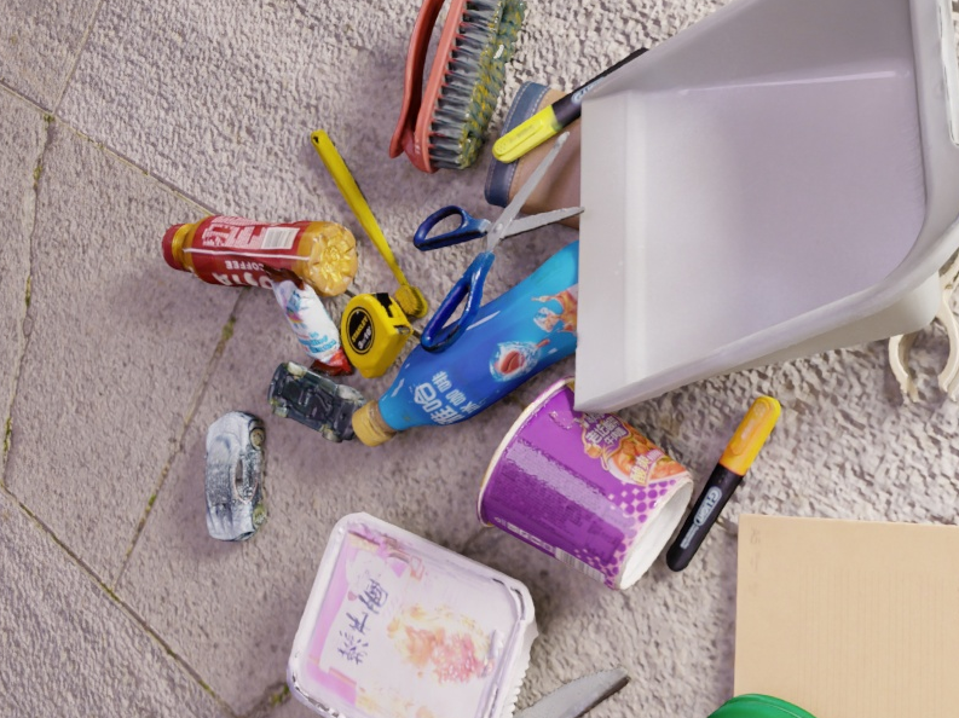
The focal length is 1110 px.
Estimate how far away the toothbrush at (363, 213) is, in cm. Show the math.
Opposite edges: (313, 132), (422, 317)
Physical size parallel to the image plane ≈ 16.5 cm
Size in pixels = √((422 − 313)² + (317 − 132)²) = 215 px
Depth = focal length × physical size ÷ size in pixels = 1110 × 16.5 ÷ 215 = 85.2 cm
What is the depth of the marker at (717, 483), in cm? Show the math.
Opposite edges: (773, 398), (670, 570)
Physical size parallel to the image plane ≈ 12.3 cm
Size in pixels = √((773 − 670)² + (570 − 398)²) = 200 px
Depth = focal length × physical size ÷ size in pixels = 1110 × 12.3 ÷ 200 = 68.3 cm
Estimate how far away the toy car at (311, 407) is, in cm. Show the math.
Opposite edges: (270, 383), (352, 418)
Physical size parallel to the image plane ≈ 6.8 cm
Size in pixels = √((352 − 270)² + (418 − 383)²) = 89 px
Depth = focal length × physical size ÷ size in pixels = 1110 × 6.8 ÷ 89 = 84.8 cm
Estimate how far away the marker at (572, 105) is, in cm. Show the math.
Opposite edges: (492, 152), (647, 49)
Physical size parallel to the image plane ≈ 12.3 cm
Size in pixels = √((647 − 492)² + (152 − 49)²) = 186 px
Depth = focal length × physical size ÷ size in pixels = 1110 × 12.3 ÷ 186 = 73.4 cm
